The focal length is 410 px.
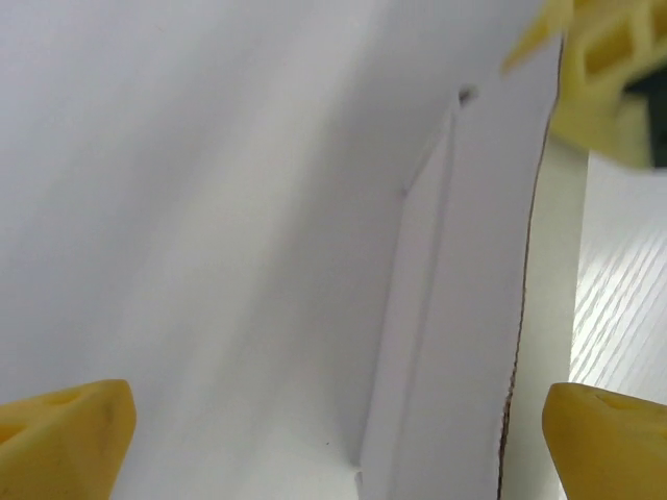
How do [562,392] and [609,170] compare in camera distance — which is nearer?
[562,392]

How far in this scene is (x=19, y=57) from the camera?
263mm

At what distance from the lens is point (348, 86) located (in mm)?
235

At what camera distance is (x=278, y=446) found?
0.705 feet

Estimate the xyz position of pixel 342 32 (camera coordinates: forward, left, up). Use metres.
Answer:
(0.240, -0.007, 0.128)

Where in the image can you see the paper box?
(469, 260)

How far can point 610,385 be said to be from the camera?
200 mm

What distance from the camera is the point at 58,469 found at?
71 mm

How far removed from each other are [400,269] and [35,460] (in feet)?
0.540

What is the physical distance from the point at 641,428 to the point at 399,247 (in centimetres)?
15.1

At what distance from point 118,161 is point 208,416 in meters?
0.159

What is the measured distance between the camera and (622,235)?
0.207m

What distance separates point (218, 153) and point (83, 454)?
189 mm

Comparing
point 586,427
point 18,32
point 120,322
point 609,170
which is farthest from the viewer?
point 18,32

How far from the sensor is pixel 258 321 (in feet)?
0.736

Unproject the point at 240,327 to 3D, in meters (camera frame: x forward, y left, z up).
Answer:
(0.225, 0.049, -0.043)

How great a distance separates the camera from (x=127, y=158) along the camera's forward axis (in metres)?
0.246

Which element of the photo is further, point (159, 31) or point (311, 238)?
point (159, 31)
